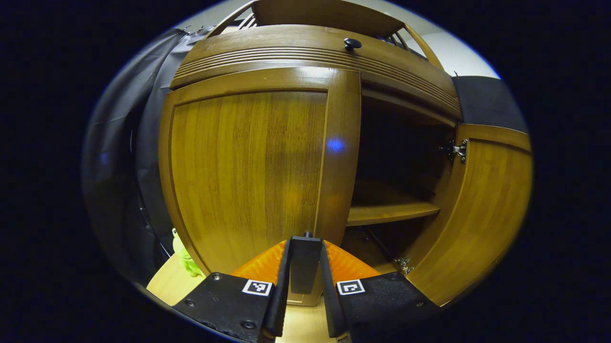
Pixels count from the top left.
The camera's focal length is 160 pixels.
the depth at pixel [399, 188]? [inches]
Roughly 14.1 inches from the viewpoint.
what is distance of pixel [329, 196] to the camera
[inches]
5.9 inches, roughly.
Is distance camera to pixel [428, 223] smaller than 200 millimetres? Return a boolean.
false
